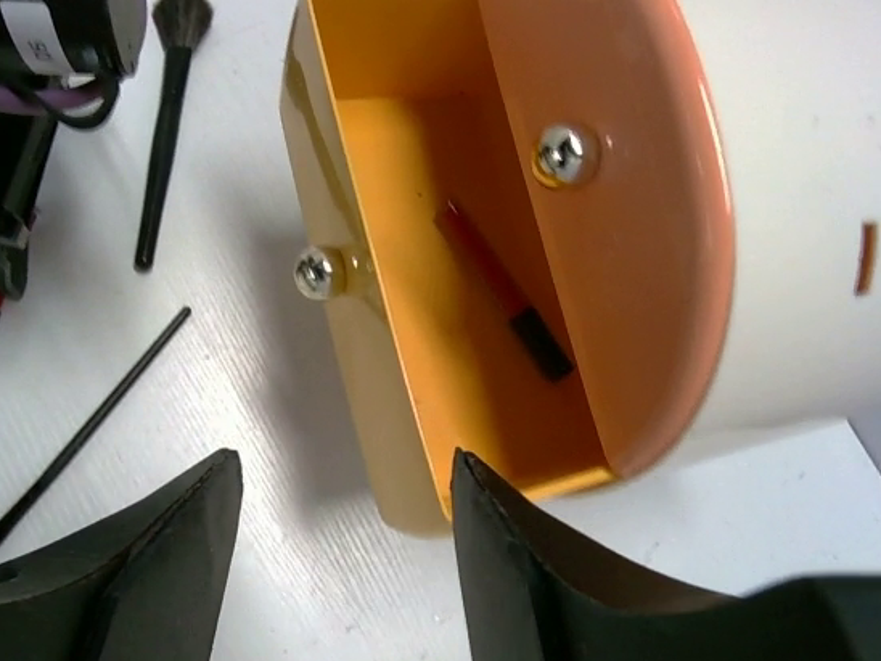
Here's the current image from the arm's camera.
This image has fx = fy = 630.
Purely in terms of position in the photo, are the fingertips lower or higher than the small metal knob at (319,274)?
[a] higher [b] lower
[b]
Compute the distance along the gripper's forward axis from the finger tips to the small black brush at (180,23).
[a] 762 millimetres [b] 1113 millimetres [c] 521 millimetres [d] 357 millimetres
[d]
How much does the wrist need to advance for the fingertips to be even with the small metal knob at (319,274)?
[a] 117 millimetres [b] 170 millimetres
[a]
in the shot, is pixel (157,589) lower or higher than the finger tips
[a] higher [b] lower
[b]
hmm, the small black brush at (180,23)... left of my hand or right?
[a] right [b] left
[b]
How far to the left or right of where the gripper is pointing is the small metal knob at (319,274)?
16 millimetres left
